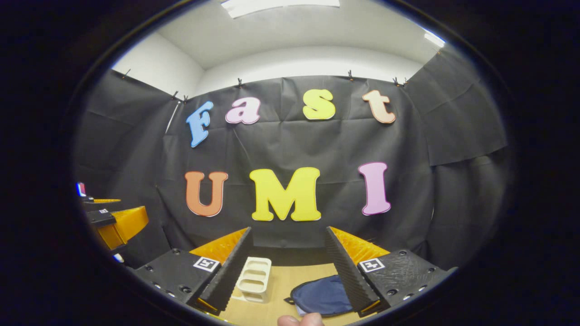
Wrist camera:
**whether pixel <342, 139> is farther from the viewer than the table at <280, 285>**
Yes

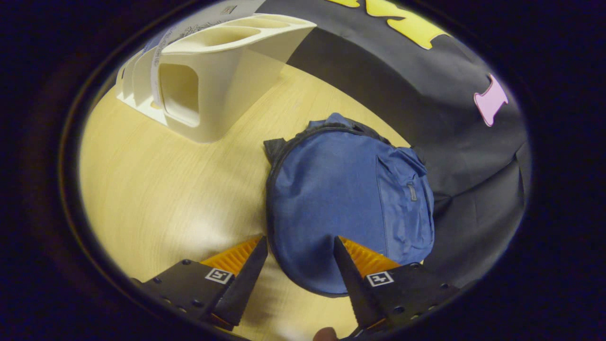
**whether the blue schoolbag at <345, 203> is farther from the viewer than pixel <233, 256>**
Yes

